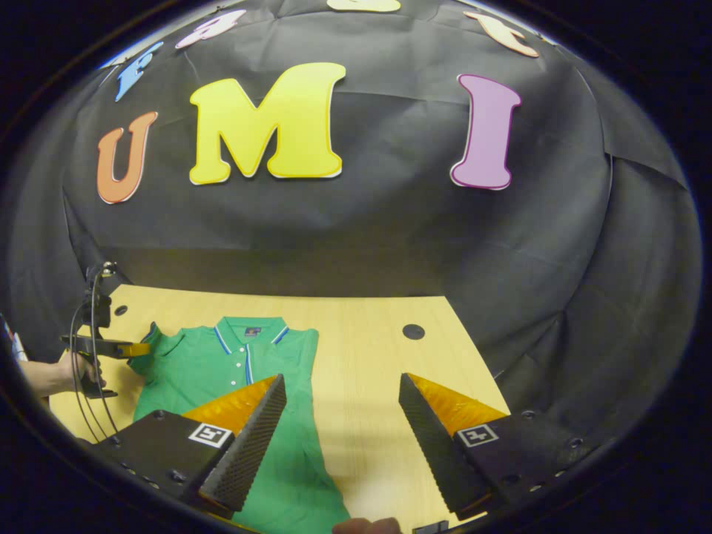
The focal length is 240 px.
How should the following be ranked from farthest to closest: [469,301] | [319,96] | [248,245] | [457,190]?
[469,301], [248,245], [457,190], [319,96]

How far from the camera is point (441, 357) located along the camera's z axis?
46.3cm

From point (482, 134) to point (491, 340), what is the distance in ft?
2.19

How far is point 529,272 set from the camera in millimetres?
540

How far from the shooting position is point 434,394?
0.11m

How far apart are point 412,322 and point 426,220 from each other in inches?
11.14

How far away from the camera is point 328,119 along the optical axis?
1.233 ft

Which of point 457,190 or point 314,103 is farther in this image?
point 457,190

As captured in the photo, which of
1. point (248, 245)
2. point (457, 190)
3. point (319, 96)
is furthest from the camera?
point (248, 245)

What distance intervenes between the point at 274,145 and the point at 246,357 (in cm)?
49.0

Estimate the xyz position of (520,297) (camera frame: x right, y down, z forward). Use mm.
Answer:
(487, 98, 574)

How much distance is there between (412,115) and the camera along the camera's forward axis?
37.0 cm

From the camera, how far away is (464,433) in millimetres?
62

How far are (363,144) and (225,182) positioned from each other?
30.3 centimetres

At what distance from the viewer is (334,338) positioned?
0.51 m

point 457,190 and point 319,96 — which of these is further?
point 457,190

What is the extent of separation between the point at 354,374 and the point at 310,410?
124 mm

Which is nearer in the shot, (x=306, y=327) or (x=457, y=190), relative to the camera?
(x=457, y=190)

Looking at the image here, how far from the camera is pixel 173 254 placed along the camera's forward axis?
497 millimetres

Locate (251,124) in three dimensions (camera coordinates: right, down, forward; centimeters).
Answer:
(-20.9, -33.6, 36.7)

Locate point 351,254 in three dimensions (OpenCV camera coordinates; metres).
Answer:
(-0.009, -0.034, 0.542)

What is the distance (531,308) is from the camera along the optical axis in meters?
0.57

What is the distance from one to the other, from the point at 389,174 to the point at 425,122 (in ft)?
0.50
